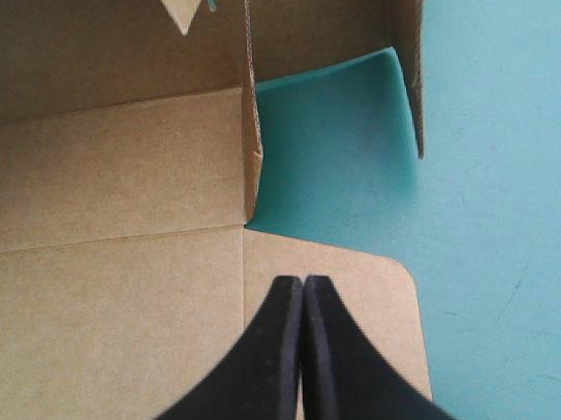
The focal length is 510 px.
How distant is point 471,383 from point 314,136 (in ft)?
0.548

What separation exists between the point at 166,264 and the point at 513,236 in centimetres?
20.3

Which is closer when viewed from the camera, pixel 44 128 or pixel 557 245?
pixel 557 245

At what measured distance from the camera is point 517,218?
28.5 cm

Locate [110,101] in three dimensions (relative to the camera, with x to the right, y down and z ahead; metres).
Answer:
(-0.120, -0.076, 0.360)

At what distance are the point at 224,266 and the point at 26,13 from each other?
0.569ft

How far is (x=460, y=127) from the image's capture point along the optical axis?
31.0cm

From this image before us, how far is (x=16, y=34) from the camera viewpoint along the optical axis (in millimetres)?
281

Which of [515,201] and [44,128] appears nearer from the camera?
[515,201]

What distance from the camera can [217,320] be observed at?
301 mm

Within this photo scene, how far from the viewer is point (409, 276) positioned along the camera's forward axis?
0.933ft

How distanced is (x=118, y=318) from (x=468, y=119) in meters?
0.244

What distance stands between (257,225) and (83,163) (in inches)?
5.34

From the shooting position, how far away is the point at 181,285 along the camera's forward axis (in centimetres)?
31.3

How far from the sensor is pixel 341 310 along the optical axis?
10.1 cm

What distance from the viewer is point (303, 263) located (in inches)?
11.82

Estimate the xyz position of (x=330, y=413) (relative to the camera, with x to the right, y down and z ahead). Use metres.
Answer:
(0.007, 0.027, 0.069)

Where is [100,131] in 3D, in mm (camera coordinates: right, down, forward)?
(-127, -56, 363)

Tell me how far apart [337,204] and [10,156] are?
238mm

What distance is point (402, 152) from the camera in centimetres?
31.2

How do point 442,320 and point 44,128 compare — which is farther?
point 44,128
